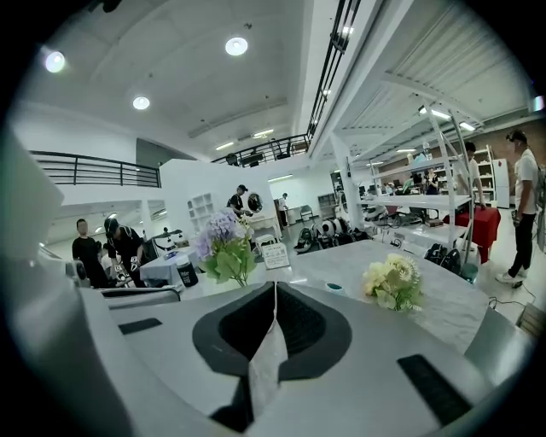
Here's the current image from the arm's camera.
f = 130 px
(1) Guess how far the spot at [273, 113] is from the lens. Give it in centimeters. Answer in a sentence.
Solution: The camera is 568 centimeters from the spot at [273, 113].
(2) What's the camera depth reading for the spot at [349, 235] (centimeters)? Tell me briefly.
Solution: 222 centimeters, roughly.
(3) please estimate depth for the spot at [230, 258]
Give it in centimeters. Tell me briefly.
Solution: 23 centimeters, roughly.
